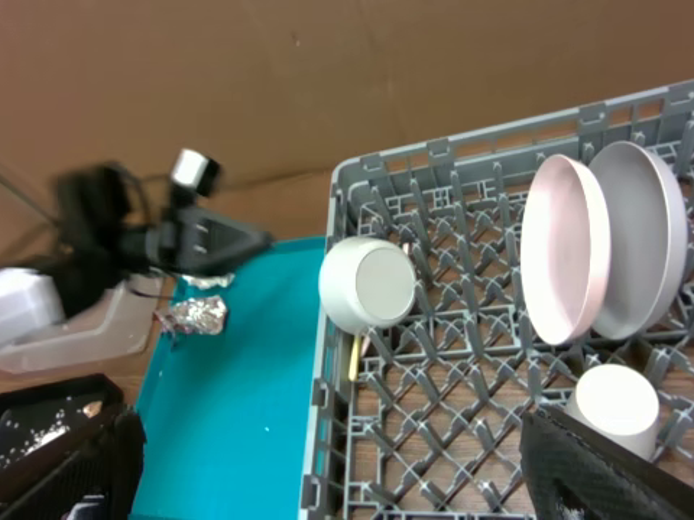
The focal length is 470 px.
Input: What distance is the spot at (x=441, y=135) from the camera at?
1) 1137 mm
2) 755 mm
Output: 2
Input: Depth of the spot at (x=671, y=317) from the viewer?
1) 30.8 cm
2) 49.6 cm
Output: 2
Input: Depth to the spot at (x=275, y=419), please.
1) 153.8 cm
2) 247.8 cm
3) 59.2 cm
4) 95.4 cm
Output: 3
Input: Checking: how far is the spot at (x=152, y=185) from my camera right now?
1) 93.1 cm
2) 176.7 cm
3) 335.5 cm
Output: 1
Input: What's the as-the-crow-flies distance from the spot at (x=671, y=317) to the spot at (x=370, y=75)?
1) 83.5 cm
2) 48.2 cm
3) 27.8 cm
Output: 2
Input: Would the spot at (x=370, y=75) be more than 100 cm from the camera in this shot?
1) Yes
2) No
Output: 2
